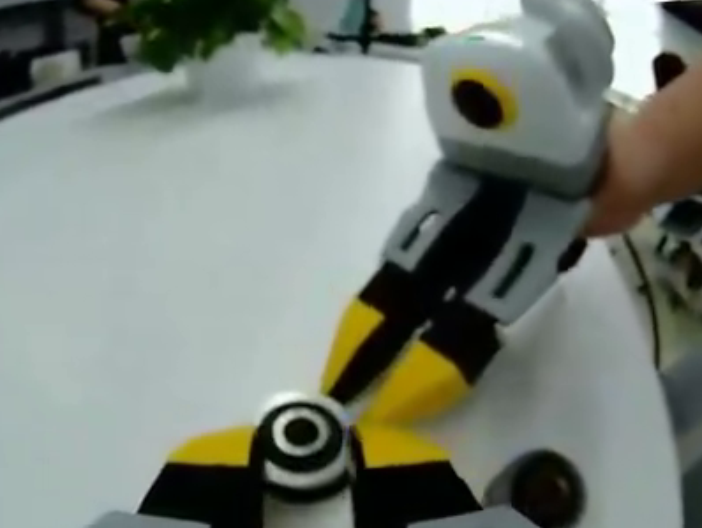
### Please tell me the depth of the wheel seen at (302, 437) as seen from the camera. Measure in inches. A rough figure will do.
Approximately 5 inches

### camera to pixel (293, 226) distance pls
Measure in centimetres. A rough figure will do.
Approximately 27 centimetres

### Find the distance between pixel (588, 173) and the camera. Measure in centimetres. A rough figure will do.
Approximately 12 centimetres

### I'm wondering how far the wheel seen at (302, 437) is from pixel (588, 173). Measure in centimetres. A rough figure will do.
Approximately 14 centimetres

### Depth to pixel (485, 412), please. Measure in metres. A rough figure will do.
Approximately 0.16 metres

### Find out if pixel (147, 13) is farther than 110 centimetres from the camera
No

